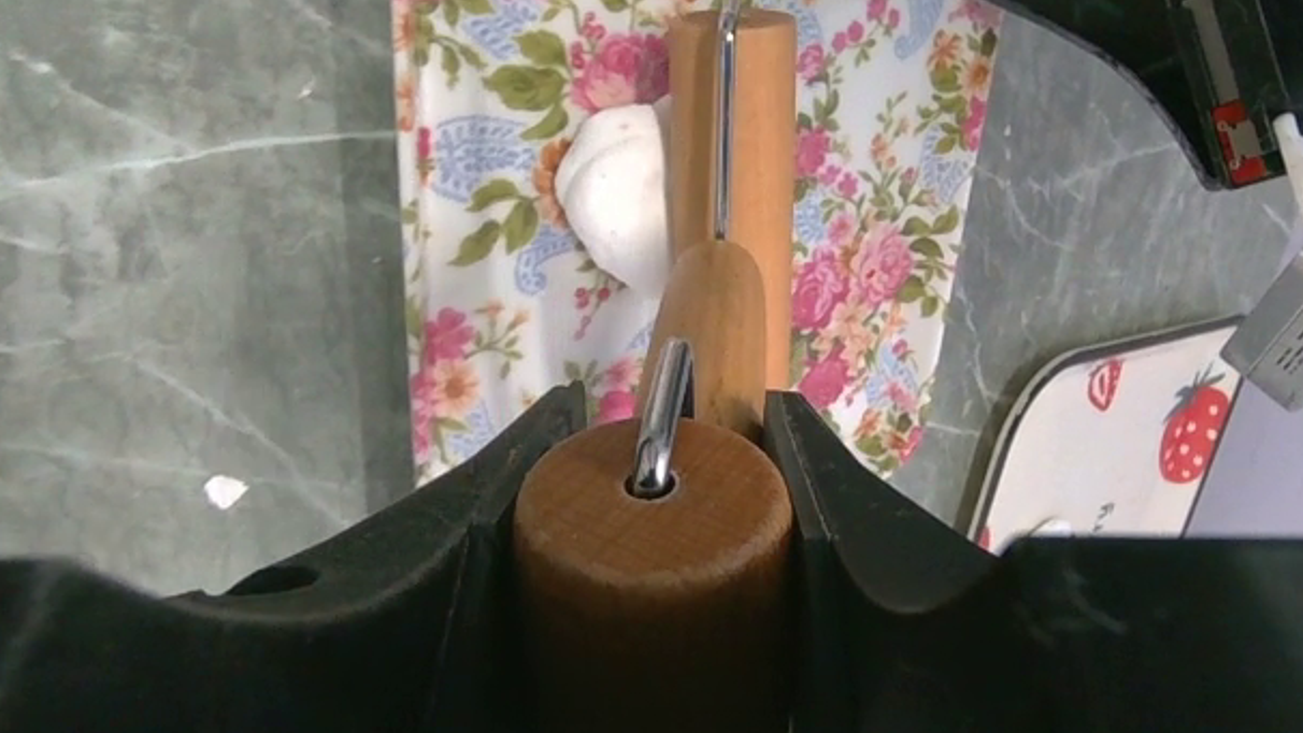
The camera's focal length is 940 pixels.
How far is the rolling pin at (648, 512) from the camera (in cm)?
9.8
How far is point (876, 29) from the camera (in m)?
0.310
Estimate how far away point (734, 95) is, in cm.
22.6
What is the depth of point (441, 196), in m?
0.240
